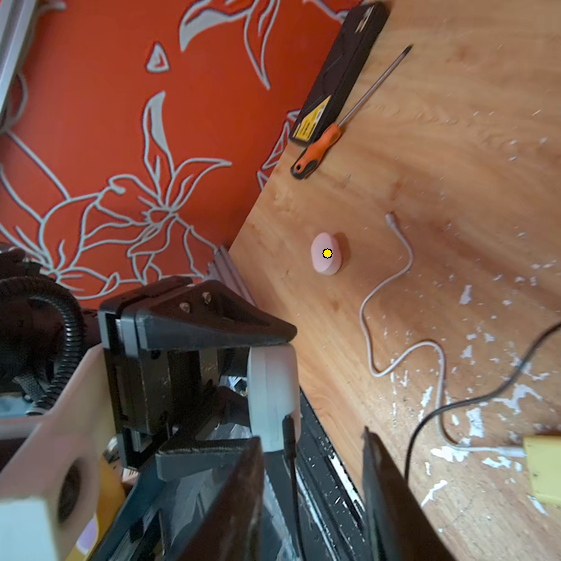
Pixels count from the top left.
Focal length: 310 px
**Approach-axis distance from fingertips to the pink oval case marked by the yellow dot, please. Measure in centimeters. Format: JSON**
{"result_cm": 35.2}

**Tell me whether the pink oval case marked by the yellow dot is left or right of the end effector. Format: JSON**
{"result": "right"}

